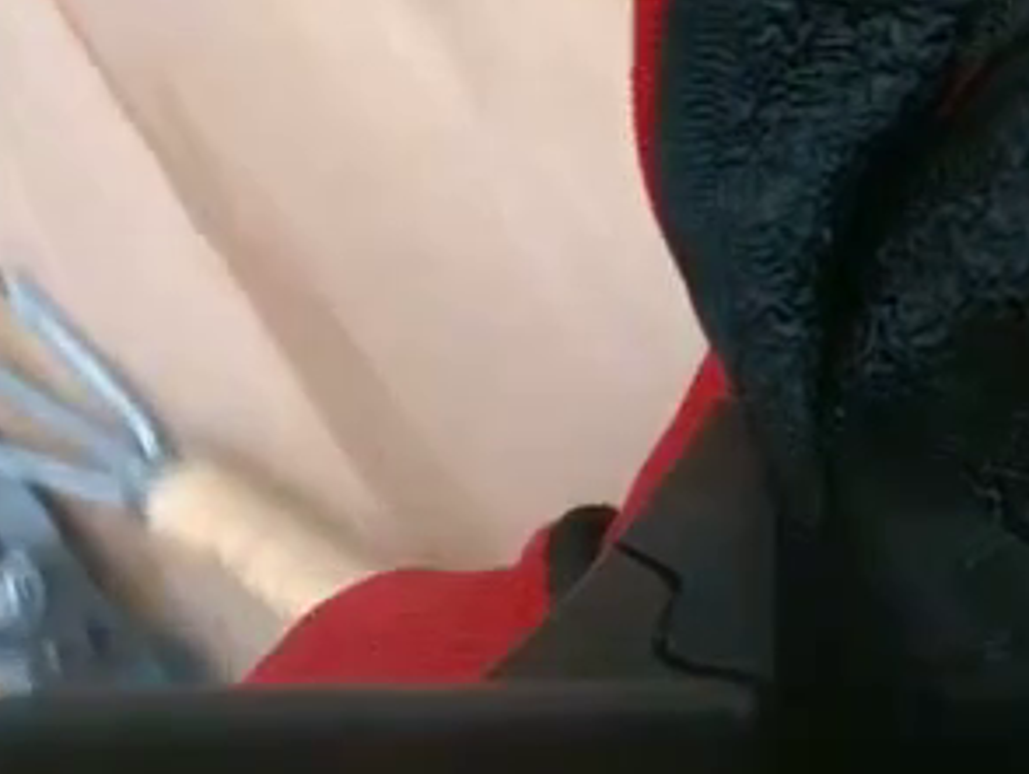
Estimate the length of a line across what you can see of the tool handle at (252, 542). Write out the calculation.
Physical size ~ 1.5 cm
Edges: (231, 573), (280, 501)
Size in pixels = sqrt((280 - 231)**2 + (573 - 501)**2) = 87 px
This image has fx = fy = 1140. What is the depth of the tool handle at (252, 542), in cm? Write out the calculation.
Distance from the camera = focal length * physical size / size in pixels = 1140 * 1.5 / 87 = 19.7 cm
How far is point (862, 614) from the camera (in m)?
0.073
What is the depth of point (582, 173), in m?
0.222
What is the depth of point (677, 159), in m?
0.084
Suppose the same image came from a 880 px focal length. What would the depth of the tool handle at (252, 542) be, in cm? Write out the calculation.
Distance from the camera = focal length * physical size / size in pixels = 880 * 1.5 / 87 = 15.2 cm
